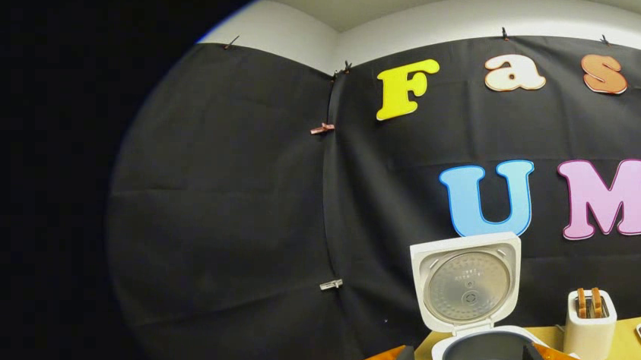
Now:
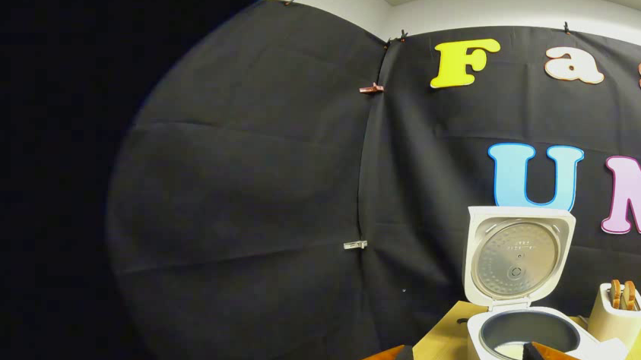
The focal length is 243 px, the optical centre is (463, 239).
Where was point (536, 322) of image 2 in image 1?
[500, 342]
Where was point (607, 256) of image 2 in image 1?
[574, 262]
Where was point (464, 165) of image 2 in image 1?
[420, 195]
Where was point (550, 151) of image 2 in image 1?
[500, 168]
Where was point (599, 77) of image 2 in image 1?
[541, 81]
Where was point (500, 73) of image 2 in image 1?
[442, 94]
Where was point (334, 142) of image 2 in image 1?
[294, 188]
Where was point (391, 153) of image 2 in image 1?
[350, 190]
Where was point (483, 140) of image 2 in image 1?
[433, 168]
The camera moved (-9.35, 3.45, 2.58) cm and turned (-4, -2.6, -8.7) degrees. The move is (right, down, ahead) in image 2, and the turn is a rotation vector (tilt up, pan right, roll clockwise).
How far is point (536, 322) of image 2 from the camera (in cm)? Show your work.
In image 1: (500, 342)
Lens distortion: too large to triangulate
Depth ≈ 50.4 cm
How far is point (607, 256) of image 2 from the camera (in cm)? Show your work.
In image 1: (574, 262)
Lens distortion: too large to triangulate
Depth ≈ 74.0 cm
